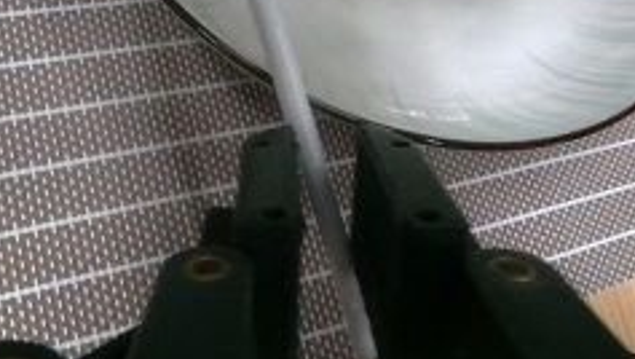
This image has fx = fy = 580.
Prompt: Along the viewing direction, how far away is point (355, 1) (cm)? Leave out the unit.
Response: 16.0

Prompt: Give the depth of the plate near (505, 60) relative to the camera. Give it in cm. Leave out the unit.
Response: 16.3

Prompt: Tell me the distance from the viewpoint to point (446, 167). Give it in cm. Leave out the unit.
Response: 16.0

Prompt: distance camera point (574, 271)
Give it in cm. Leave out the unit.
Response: 16.6

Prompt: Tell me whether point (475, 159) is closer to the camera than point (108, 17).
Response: no

